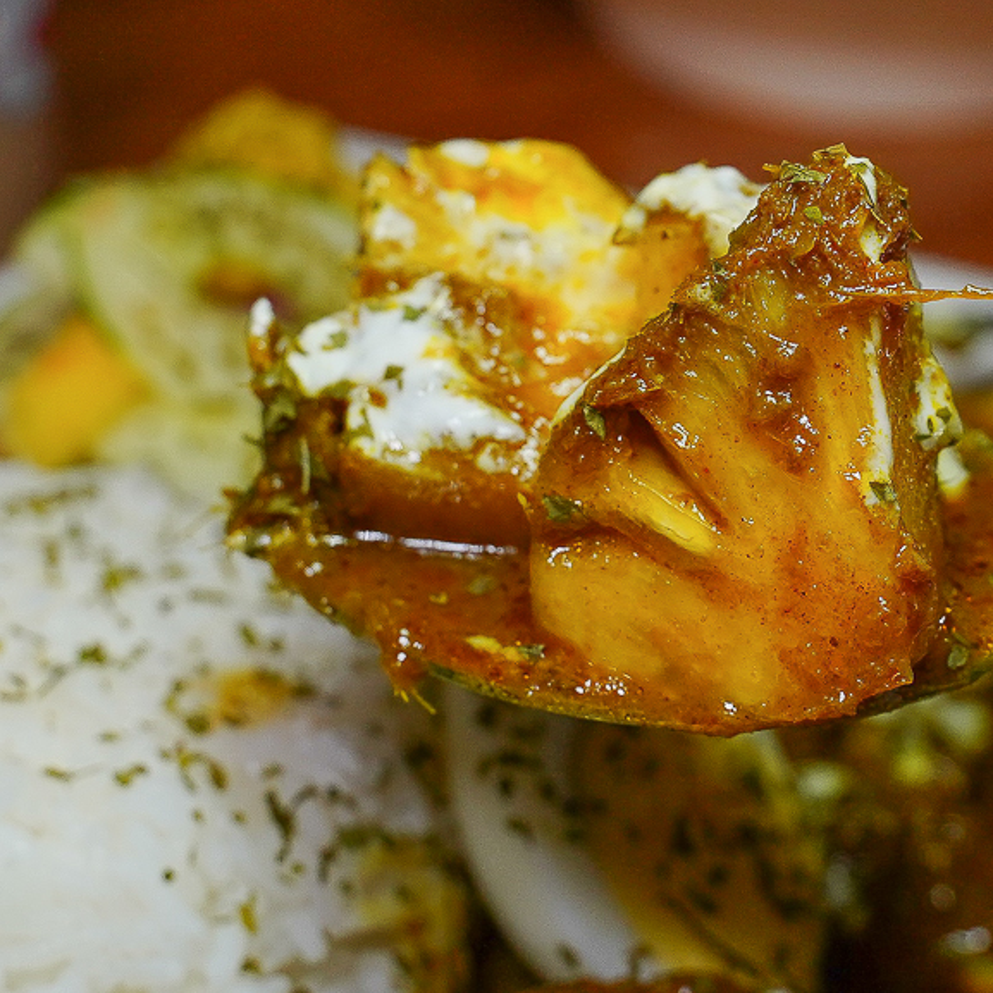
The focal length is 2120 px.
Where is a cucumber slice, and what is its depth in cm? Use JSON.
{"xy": [193, 267], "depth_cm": 25.7}
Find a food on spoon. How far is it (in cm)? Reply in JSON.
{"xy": [644, 444], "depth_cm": 15.9}
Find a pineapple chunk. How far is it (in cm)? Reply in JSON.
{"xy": [758, 468], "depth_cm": 15.8}
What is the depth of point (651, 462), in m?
0.159
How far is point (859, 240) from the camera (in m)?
0.156
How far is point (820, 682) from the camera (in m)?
0.160
